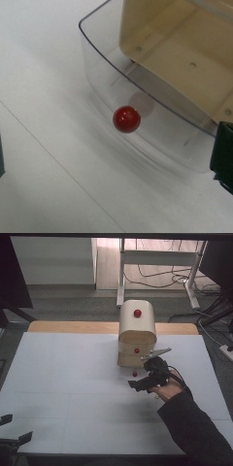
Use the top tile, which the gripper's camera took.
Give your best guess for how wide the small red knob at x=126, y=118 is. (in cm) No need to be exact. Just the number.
2
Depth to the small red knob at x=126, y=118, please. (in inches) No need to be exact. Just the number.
5
